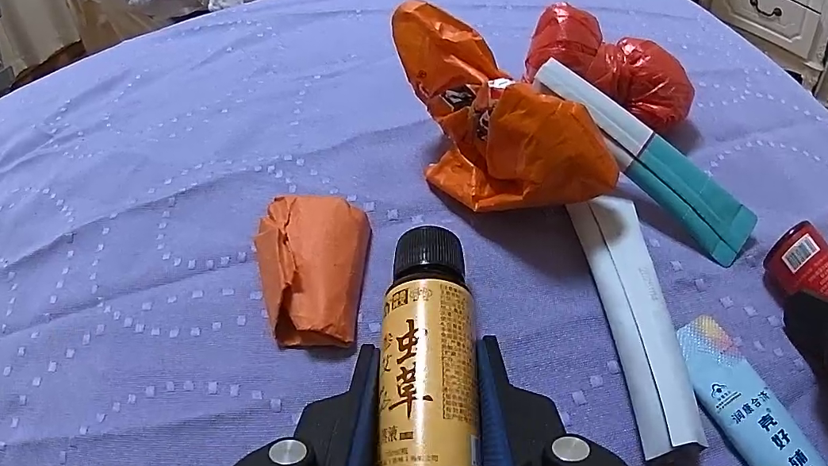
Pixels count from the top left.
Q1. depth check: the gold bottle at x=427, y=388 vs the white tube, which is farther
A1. white tube

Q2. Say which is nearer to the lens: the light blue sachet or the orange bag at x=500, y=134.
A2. light blue sachet

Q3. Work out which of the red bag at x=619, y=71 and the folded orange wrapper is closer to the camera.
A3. folded orange wrapper

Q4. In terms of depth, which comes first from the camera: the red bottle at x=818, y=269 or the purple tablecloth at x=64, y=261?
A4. red bottle

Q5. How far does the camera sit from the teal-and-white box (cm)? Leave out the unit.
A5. 14.9

